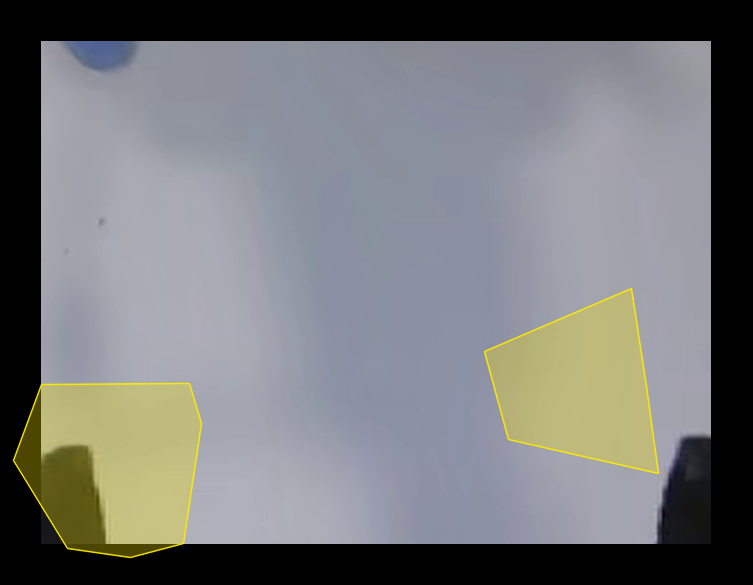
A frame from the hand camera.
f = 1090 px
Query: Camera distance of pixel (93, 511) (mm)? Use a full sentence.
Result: The estimated depth of pixel (93, 511) from the camera is 115 mm.
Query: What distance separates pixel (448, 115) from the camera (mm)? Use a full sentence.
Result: Pixel (448, 115) appears at a camera distance of 316 mm.
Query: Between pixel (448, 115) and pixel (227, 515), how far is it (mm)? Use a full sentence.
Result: The real-world distance between pixel (227, 515) and pixel (448, 115) is approximately 132 mm.
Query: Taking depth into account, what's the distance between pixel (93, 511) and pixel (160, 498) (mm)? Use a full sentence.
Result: Measured in 3D, the distance from pixel (93, 511) to pixel (160, 498) is 209 mm.
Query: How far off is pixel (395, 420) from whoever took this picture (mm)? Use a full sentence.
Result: Looking through the camera, pixel (395, 420) is about 322 mm away.
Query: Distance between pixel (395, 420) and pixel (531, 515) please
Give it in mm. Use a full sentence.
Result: The Euclidean distance from pixel (395, 420) to pixel (531, 515) measures 50 mm.
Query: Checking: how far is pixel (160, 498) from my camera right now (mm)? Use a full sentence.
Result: From the viewpoint of this photo, pixel (160, 498) is 318 mm away.
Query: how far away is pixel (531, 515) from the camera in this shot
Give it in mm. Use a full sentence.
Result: The estimated depth of pixel (531, 515) from the camera is 328 mm.
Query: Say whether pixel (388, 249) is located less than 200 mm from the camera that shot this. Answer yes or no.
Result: no
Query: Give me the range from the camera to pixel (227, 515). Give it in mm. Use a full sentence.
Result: Pixel (227, 515) is at a depth of 320 mm.
